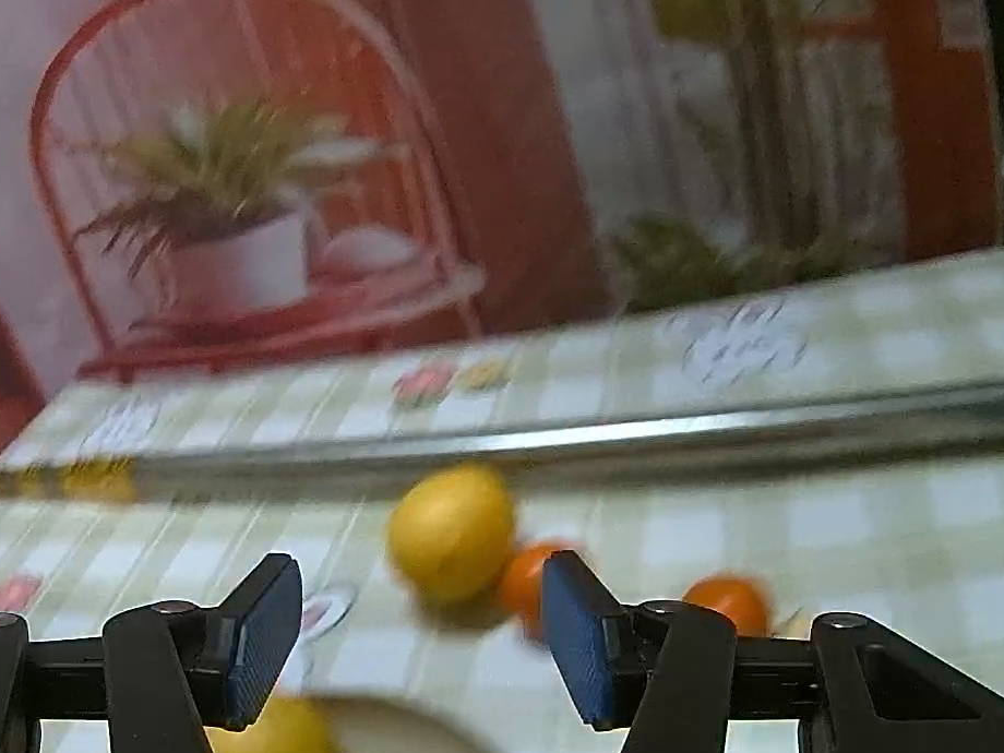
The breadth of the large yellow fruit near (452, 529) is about 6 cm.
